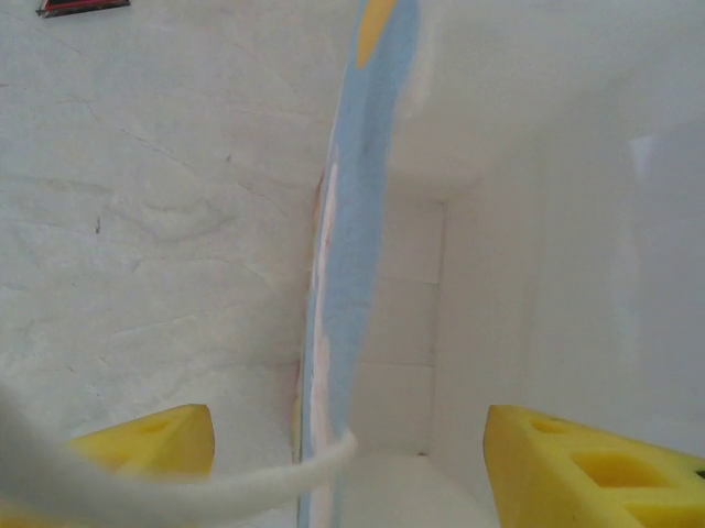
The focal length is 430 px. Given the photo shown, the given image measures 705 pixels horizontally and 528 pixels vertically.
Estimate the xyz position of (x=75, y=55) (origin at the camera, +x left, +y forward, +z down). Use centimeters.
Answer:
(22.0, 34.7, -17.1)

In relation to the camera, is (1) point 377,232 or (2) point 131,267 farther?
(2) point 131,267

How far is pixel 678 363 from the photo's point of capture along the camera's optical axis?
13.9 cm

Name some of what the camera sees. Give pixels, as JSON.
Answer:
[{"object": "white cord handle", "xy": [237, 494]}]

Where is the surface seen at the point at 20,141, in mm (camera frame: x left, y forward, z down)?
(254, 333, -97)

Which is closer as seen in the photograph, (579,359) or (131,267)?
(579,359)

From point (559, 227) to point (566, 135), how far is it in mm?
43

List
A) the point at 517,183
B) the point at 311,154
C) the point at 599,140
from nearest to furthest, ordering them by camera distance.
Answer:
the point at 599,140
the point at 517,183
the point at 311,154

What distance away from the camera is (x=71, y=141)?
0.338 metres

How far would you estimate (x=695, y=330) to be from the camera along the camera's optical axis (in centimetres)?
13.5

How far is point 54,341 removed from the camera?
31.8cm

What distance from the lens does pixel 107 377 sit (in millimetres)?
320

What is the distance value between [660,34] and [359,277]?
136mm

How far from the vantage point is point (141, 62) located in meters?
0.354

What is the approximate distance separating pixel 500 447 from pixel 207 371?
0.930ft

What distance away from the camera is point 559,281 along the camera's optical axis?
0.203 m

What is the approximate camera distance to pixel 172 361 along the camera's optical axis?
1.074 ft

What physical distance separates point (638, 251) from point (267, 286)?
25.3cm
